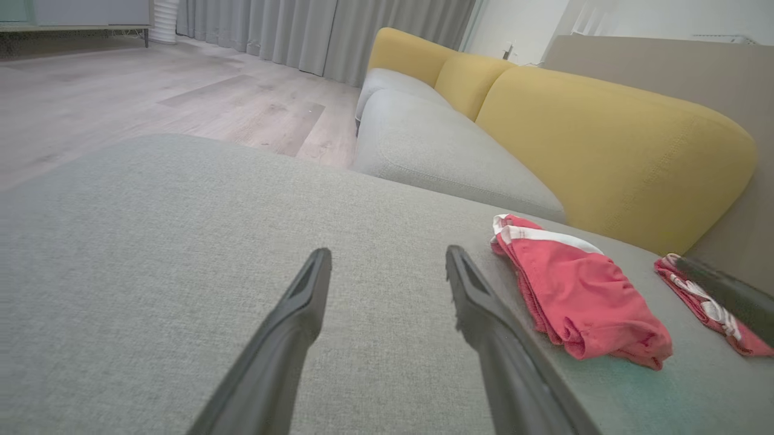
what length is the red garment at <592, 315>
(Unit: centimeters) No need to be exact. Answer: Roughly 20 cm.
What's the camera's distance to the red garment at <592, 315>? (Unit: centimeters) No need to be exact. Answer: Roughly 26 cm.
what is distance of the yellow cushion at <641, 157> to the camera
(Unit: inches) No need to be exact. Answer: Roughly 27 in.
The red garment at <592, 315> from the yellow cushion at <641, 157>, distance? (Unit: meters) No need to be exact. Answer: Roughly 0.65 m.
